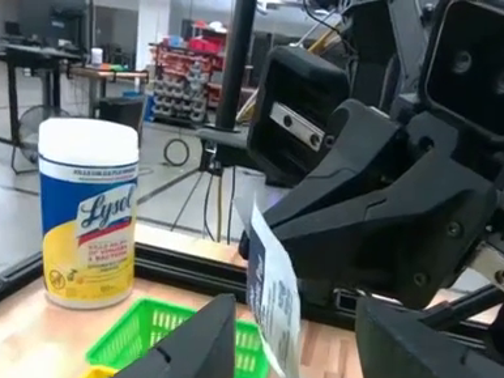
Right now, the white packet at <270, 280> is 1 cm from the gripper tips.
